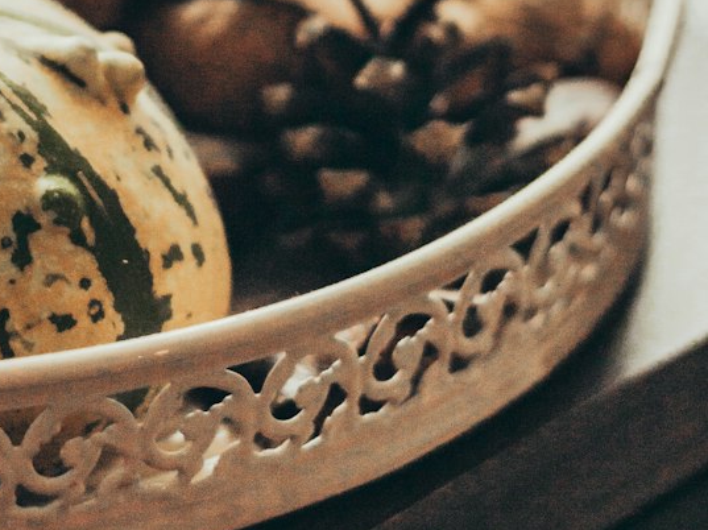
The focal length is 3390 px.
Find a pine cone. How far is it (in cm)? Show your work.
Pixel: (396, 131)
Endpoints: (261, 190), (546, 67)
Span in pixels = sqrt((546 - 261)^2 + (190 - 67)^2) = 310 px
True span: about 5.5 cm
Depth = focal length * true span / span in pixels = 3390 * 5.5 / 310 = 60.1 cm
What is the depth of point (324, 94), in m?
0.61
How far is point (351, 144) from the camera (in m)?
0.60
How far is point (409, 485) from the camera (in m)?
0.56
